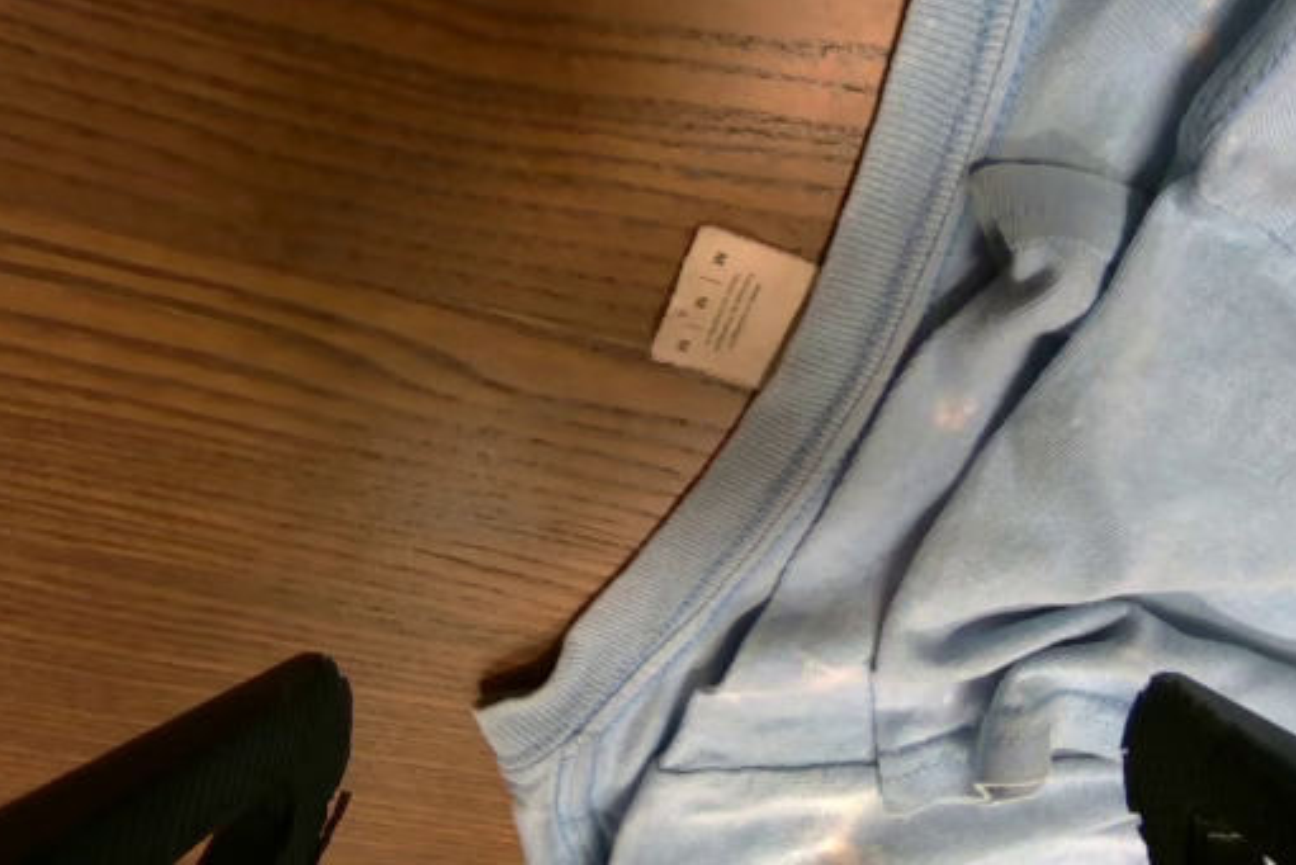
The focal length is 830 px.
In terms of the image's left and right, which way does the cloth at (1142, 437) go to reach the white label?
left
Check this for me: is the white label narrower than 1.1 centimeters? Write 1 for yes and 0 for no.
0
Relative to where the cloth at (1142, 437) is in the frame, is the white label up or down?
up
